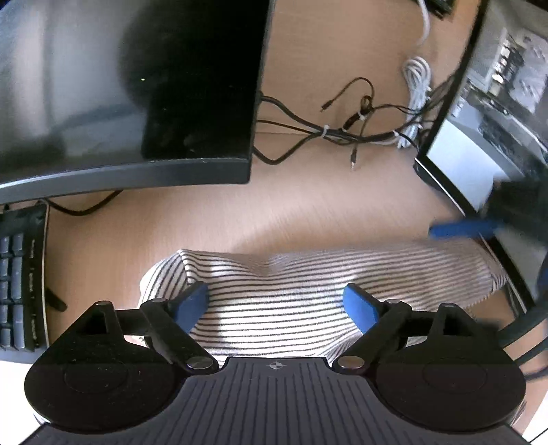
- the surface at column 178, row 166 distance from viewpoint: 0.14 metres
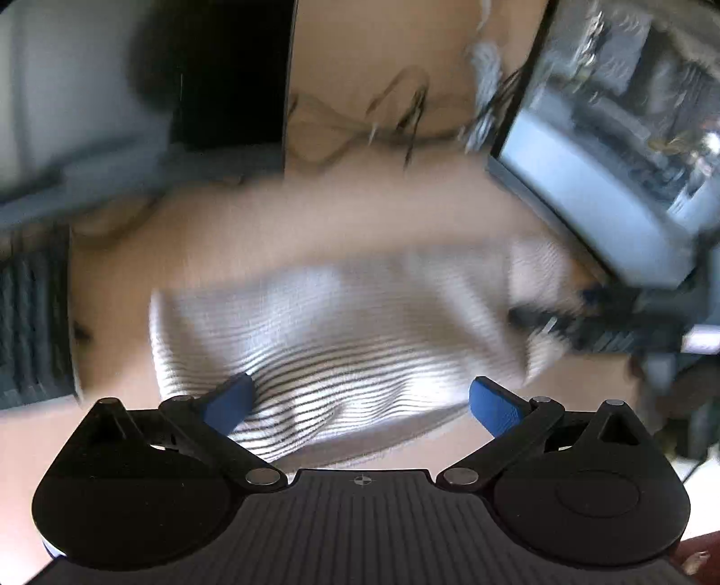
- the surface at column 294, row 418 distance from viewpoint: 0.13 metres
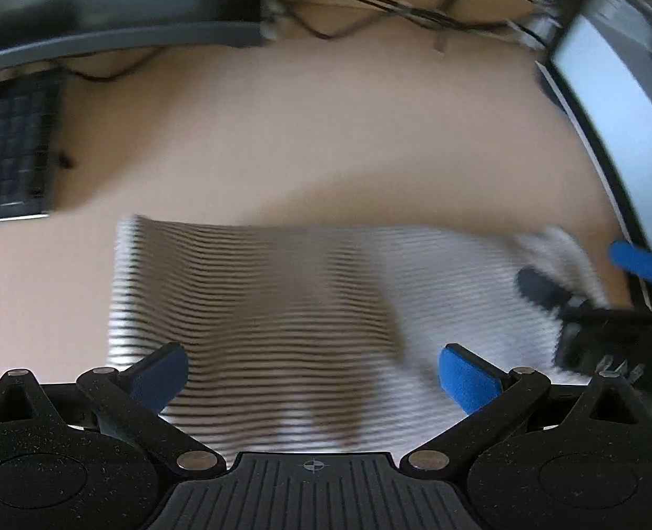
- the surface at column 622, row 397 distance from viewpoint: 0.07 metres
